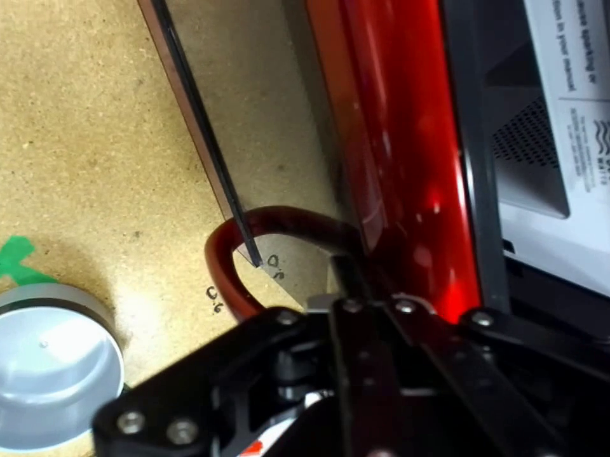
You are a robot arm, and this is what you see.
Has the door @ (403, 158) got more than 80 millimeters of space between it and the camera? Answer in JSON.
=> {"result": true}
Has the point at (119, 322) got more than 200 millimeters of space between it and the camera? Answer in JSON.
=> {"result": true}
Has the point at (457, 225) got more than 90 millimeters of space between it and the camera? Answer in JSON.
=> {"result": true}
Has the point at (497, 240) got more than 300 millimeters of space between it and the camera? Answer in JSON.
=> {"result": false}
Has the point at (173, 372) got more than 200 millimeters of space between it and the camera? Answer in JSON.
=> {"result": false}
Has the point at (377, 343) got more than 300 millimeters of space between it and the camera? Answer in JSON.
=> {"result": false}
